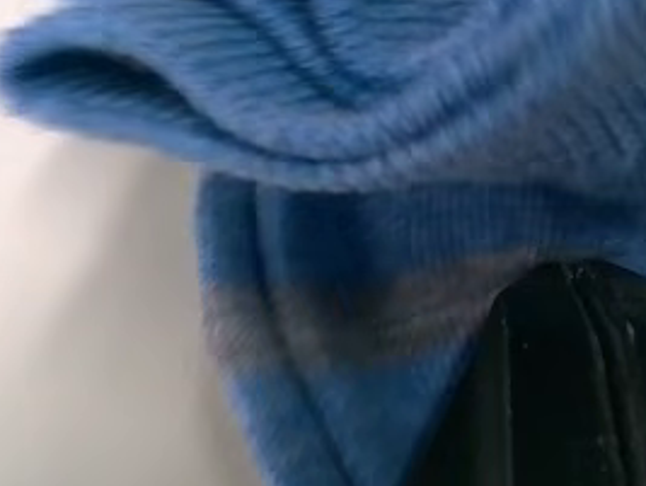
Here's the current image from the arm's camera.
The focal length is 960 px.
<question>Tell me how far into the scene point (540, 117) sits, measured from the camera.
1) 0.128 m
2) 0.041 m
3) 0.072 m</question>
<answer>3)</answer>
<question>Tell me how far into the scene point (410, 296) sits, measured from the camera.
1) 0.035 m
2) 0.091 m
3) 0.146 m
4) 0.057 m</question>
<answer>2)</answer>
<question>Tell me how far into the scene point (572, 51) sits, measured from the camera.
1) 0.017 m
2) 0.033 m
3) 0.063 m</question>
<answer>3)</answer>
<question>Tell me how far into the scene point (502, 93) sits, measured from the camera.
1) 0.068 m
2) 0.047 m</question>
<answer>1)</answer>
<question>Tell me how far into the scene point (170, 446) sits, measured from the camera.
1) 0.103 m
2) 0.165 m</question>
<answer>1)</answer>
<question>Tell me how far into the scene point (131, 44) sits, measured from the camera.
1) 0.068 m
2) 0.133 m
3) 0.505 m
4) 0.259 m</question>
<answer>1)</answer>
